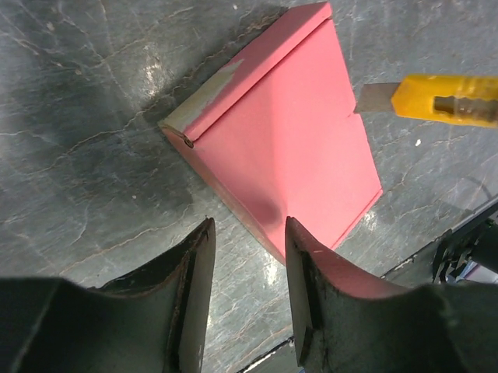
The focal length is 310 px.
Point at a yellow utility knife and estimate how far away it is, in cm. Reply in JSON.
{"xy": [461, 100], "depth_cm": 12.2}
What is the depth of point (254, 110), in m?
0.122
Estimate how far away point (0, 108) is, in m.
0.098
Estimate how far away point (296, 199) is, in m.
0.155
